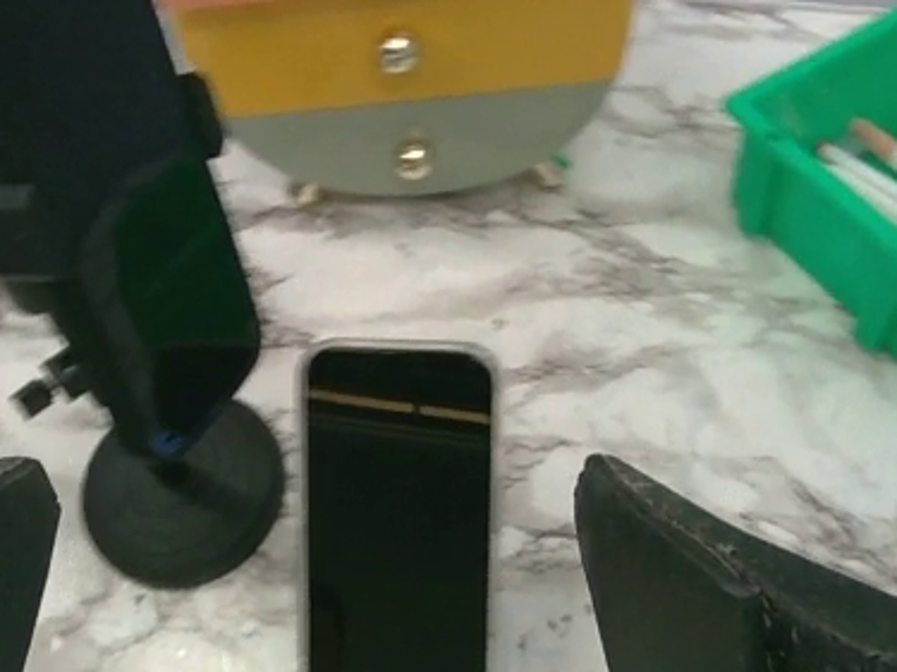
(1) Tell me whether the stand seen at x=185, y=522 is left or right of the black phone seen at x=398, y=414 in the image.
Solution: left
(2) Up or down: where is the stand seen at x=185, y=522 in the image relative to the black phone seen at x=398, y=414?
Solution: down
